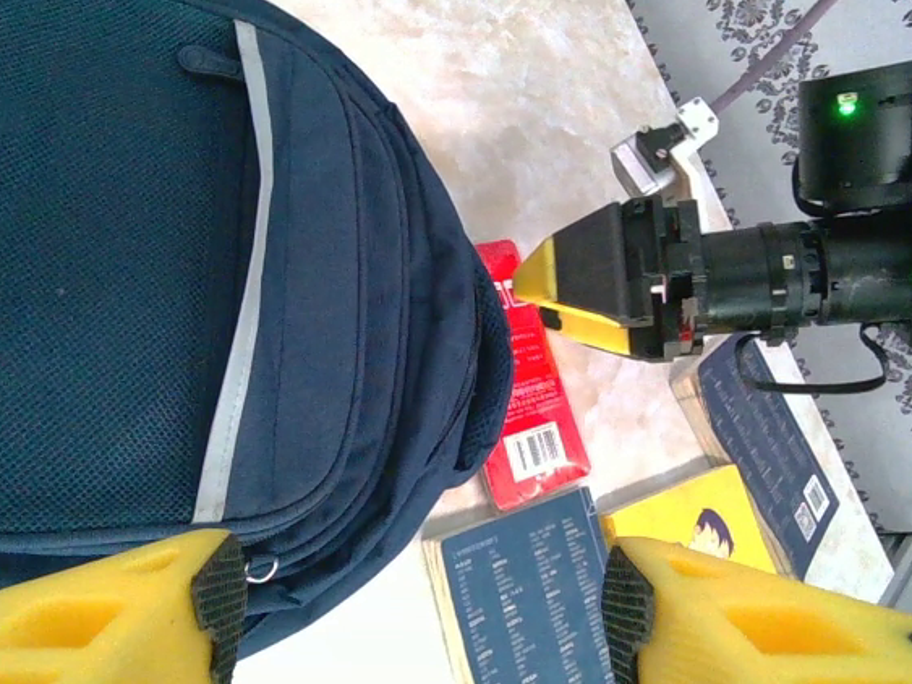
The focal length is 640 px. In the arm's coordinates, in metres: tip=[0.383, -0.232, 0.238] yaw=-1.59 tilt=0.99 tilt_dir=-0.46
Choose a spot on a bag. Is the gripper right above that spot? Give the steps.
Bag: at (106, 263)
Spot straight below the gripper: (175, 582)
Gap right in the image ≈ -0.040 m
Gap up in the image ≈ 0.110 m
Image right, in the arm's axes = (cos(yaw), sin(yaw)) = (cos(-1.59), sin(-1.59)) = (-0.019, -1.000)
Image up, in the arm's axes = (-sin(yaw), cos(yaw)) = (1.000, -0.019)
Move = gap right × image right + gap up × image up = -0.040 × (-0.019, -1.000) + 0.110 × (1.000, -0.019) = (0.111, 0.038) m
New position = tip + move = (0.383, -0.232) + (0.111, 0.038) = (0.494, -0.194) m
Length of the move = √(0.111² + 0.038²) = 0.117 m
Lined up (within 0.02 m)? 0.117 ≥ 0.02, so no
